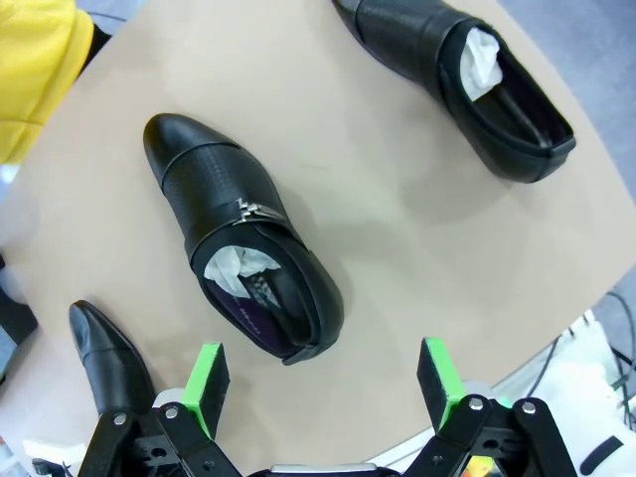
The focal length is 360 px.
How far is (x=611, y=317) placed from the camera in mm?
965

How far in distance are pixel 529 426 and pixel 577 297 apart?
1.030ft

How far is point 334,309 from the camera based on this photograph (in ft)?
0.959

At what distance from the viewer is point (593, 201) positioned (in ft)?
0.953

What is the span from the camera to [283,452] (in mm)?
384

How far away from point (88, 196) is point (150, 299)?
15.1 cm

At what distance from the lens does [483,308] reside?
325 millimetres

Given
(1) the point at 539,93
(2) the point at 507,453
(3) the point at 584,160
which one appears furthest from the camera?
(3) the point at 584,160

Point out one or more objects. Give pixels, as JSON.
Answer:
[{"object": "buckled shoe", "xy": [249, 258]}]

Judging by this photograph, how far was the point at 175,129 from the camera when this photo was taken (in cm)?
31.1

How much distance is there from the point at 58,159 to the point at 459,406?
1.661ft

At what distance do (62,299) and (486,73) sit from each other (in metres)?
0.553

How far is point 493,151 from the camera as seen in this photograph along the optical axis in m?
0.244

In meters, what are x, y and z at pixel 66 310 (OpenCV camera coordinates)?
(-0.350, 0.089, 0.410)

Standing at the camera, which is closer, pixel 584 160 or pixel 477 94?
pixel 477 94

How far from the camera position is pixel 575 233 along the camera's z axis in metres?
0.299

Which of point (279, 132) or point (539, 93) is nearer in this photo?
point (539, 93)

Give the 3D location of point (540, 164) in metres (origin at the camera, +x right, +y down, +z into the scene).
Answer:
(0.161, -0.060, 0.223)
